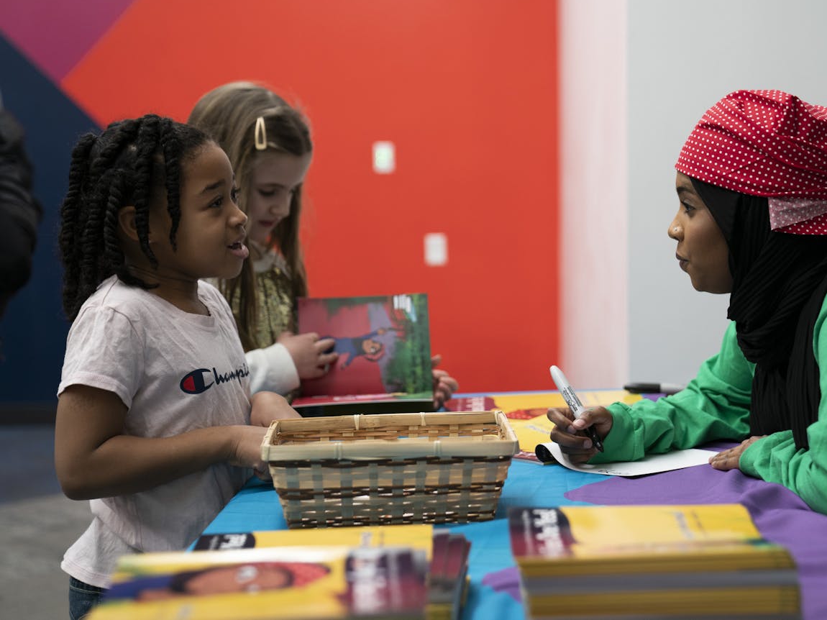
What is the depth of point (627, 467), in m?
1.31
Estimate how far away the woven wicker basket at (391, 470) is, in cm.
96.6
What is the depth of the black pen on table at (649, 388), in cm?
183.9
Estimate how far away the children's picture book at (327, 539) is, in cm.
84.3
